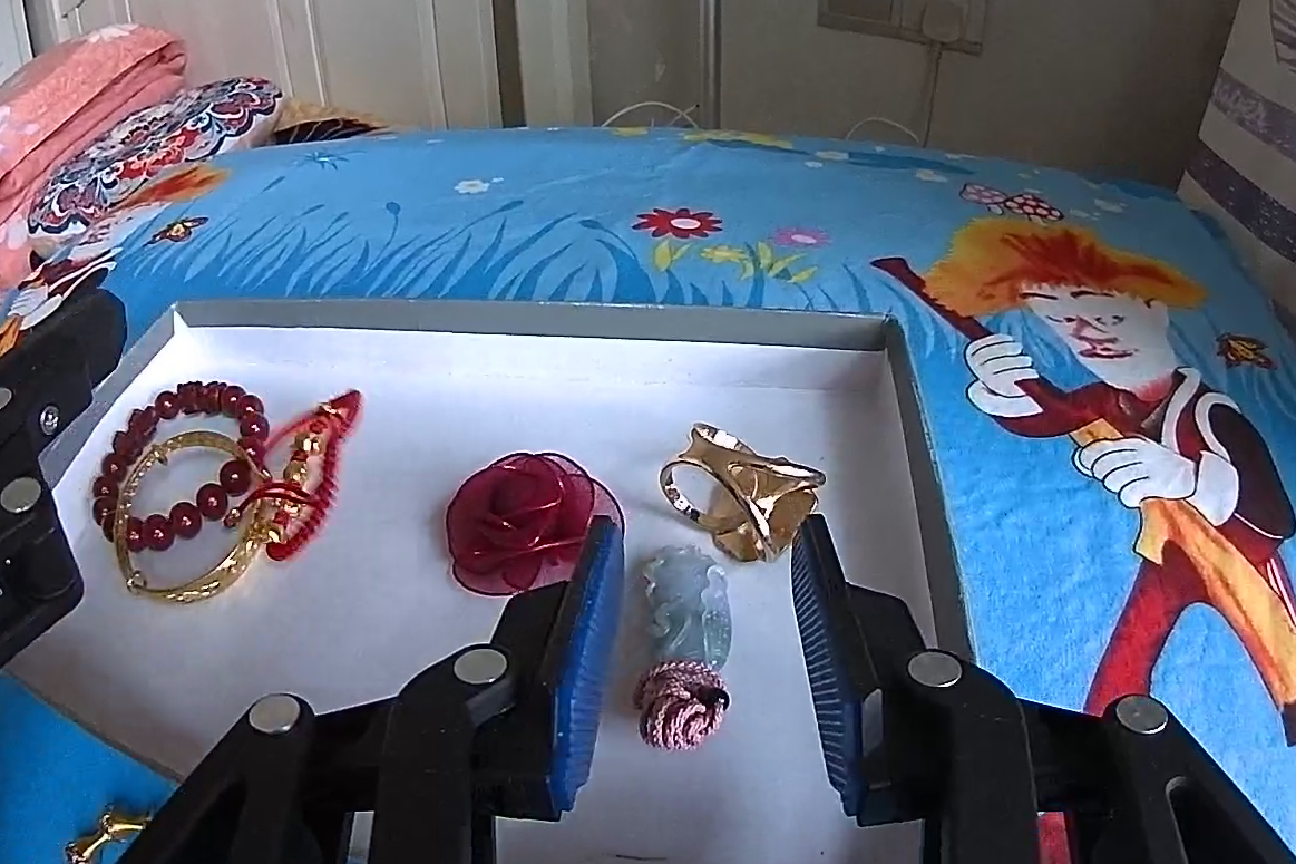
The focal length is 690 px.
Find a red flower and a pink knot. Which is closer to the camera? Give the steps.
Red flower: at (668, 220), depth ≈ 33.2 cm
Pink knot: at (680, 698), depth ≈ 13.4 cm
Comparison: 13.4 < 33.2
Closer to the camera: pink knot
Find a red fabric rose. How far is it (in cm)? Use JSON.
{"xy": [519, 517], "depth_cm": 16.5}
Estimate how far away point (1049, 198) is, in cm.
37.8
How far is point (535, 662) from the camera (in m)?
0.075
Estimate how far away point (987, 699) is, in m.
0.068
